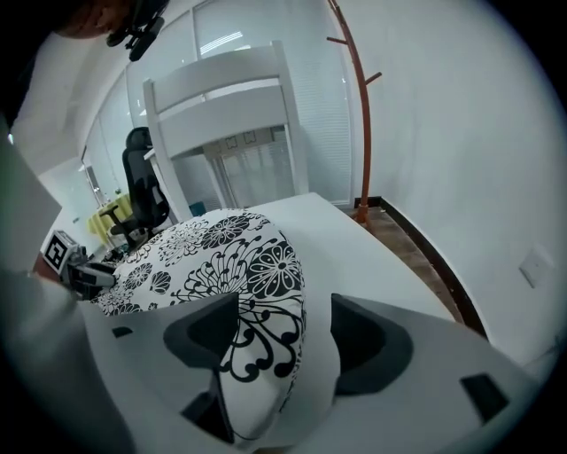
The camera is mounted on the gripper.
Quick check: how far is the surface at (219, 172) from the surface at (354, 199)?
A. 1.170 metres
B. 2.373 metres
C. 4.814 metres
A
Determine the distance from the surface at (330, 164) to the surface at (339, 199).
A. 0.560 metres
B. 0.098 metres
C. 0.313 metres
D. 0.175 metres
C
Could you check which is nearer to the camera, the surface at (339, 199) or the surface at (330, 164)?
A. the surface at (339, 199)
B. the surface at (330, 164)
B
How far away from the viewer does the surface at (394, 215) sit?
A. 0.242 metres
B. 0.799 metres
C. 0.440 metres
B
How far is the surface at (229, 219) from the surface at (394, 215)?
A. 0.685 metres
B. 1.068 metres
B
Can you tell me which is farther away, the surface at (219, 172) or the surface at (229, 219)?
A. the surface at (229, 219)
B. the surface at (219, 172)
B
